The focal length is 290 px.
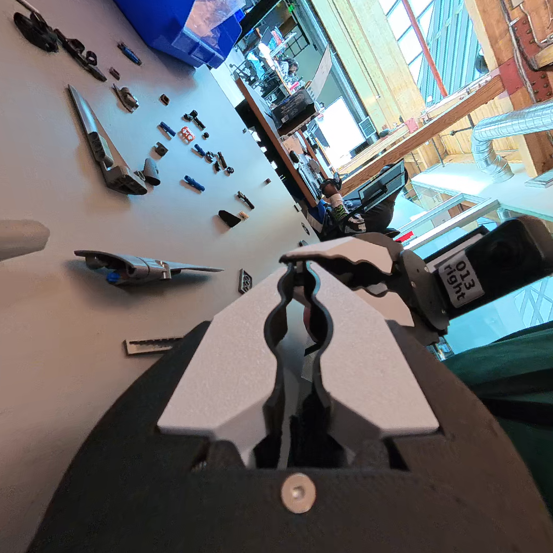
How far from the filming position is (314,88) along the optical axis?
2.062 m

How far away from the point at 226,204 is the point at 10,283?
24.5 centimetres

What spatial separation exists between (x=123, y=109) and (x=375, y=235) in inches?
9.37

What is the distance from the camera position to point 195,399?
0.070 m

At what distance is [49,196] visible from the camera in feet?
0.520

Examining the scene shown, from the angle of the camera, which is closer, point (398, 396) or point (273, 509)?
point (273, 509)

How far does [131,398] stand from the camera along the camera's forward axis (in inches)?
2.79

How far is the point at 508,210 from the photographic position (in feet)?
12.305

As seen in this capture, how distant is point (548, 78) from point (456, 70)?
1453 mm

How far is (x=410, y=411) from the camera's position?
0.062m

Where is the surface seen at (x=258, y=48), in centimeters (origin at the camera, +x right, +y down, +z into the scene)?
(-27.1, -387.4, 522.5)

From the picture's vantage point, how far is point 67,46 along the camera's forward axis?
24.1cm

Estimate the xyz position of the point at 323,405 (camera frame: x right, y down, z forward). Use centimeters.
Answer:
(1.2, 3.2, 6.7)

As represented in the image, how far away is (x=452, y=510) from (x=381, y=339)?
0.046 metres

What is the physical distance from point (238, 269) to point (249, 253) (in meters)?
0.046

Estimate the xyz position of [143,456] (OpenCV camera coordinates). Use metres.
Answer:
(-0.027, 0.037, 0.058)

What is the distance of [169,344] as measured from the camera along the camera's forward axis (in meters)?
0.165

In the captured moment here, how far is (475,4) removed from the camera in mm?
3097

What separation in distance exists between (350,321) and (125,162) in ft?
0.709
